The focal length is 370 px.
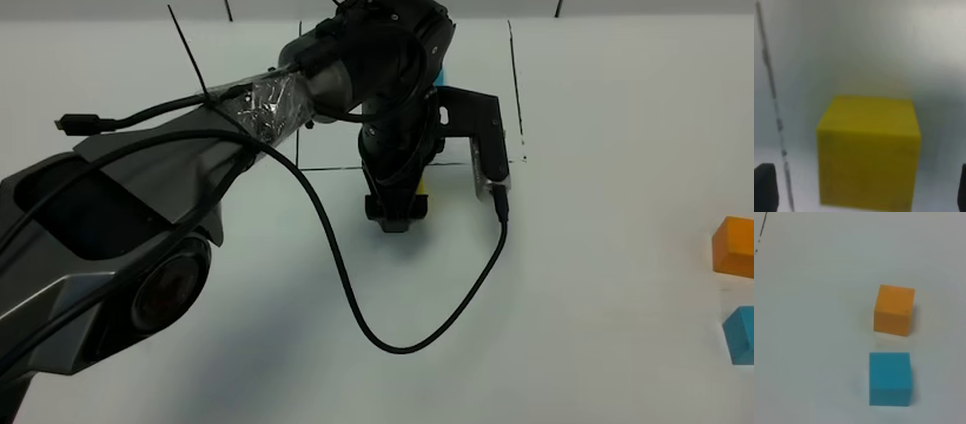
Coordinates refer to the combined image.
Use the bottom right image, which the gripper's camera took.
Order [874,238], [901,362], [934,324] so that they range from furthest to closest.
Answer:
[874,238]
[934,324]
[901,362]

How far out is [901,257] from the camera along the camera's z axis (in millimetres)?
525

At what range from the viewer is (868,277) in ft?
1.647

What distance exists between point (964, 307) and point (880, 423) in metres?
0.184

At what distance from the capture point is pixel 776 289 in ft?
1.608

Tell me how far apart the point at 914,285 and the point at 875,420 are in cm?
19.3

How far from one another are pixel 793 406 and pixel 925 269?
0.256 meters

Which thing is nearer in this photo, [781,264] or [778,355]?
[778,355]

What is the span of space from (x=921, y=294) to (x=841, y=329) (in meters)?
0.114

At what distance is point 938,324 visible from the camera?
1.478 feet

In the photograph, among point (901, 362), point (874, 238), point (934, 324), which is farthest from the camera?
point (874, 238)

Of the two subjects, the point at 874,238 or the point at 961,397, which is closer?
the point at 961,397

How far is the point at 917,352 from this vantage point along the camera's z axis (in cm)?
42.7

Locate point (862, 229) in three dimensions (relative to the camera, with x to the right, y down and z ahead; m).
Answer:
(0.004, -0.132, 0.565)

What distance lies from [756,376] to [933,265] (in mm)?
273

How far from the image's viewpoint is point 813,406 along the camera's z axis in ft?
1.262

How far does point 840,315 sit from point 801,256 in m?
0.122

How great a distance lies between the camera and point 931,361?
418mm

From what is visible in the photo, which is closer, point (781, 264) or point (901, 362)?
point (901, 362)

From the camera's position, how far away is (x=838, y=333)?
1.454ft

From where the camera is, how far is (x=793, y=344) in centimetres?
43.4

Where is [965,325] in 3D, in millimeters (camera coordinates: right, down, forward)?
(124, 9, 450)

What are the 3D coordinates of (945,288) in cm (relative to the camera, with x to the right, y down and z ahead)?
(10.8, -3.8, 48.8)
